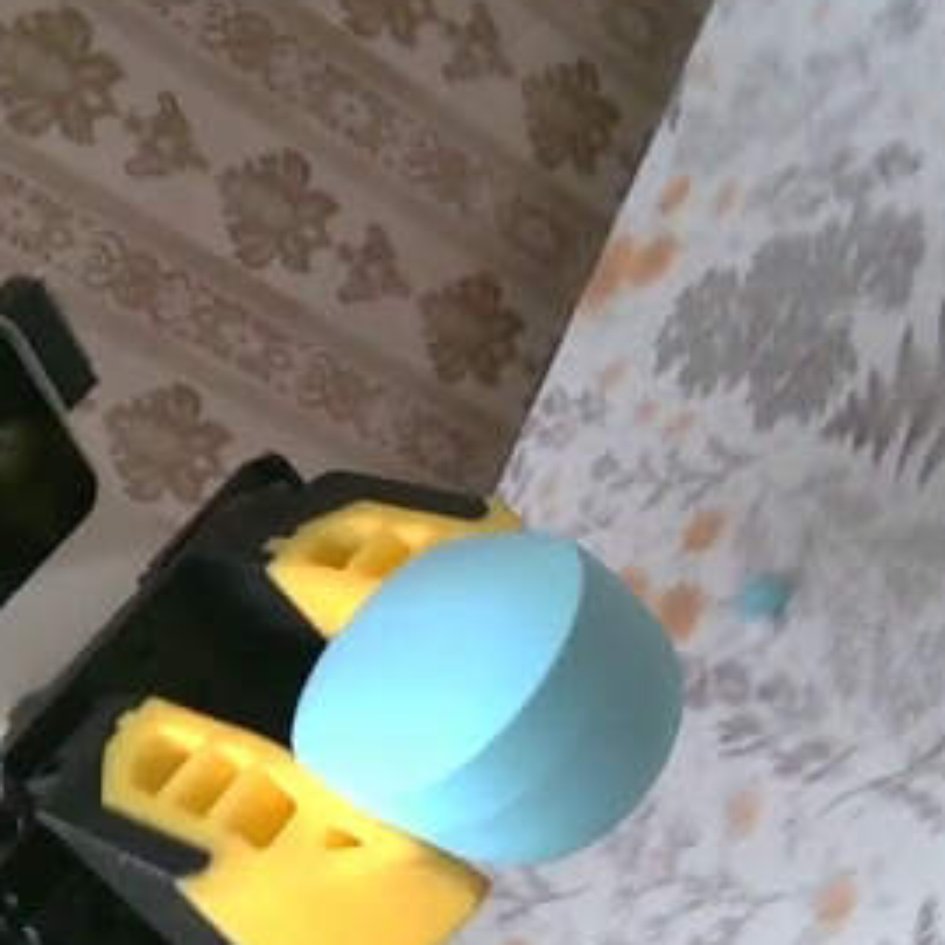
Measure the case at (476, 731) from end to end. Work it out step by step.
Physical size ≈ 4.1 cm
Edges: (399, 828), (607, 569)
Size in the image = √((607 − 399)² + (828 − 569)²) = 332 px
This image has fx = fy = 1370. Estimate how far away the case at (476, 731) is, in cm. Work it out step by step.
Distance = focal length × physical size ÷ size in the image = 1370 × 4.1 ÷ 332 = 16.9 cm
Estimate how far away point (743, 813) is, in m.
0.51
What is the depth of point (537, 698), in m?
0.15
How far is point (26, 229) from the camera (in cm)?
69.4
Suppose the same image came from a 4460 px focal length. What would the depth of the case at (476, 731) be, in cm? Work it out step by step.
Distance = focal length × physical size ÷ size in the image = 4460 × 4.1 ÷ 332 = 55.1 cm
